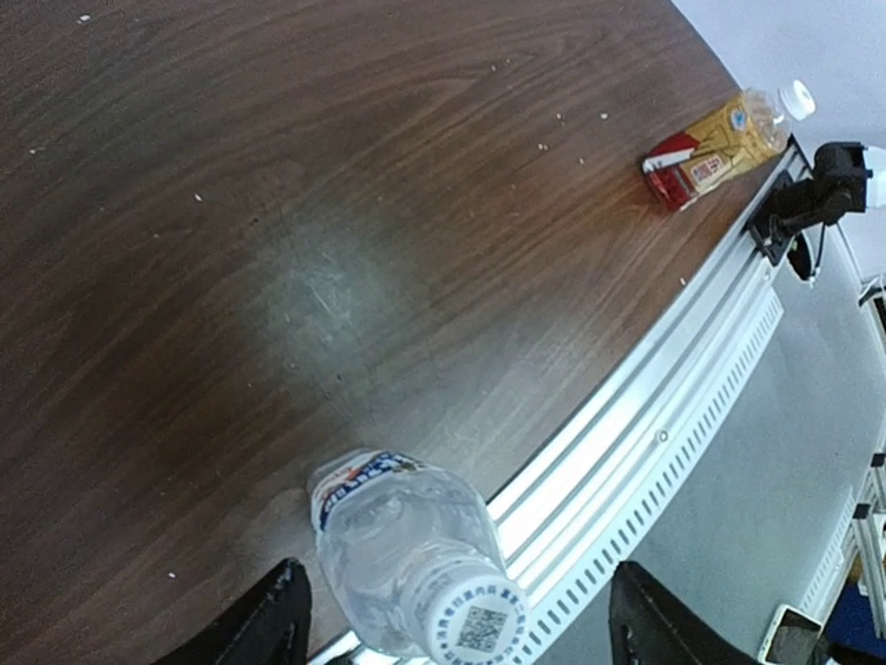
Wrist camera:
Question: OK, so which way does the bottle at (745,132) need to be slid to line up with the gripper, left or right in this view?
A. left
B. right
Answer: A

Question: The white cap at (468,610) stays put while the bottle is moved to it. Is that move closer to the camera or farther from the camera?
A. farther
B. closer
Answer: B

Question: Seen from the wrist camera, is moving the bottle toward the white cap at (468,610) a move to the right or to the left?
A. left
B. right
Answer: A

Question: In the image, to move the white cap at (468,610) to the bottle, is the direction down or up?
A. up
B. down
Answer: A

